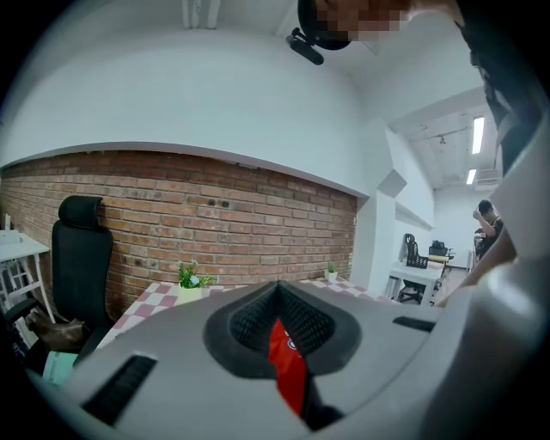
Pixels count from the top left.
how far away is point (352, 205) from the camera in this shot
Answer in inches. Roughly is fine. 41
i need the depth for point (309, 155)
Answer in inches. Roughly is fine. 28
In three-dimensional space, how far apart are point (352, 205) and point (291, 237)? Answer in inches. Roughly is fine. 26
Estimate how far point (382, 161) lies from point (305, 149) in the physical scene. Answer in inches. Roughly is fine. 28
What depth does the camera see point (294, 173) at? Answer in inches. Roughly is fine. 28
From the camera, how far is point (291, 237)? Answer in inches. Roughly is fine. 32
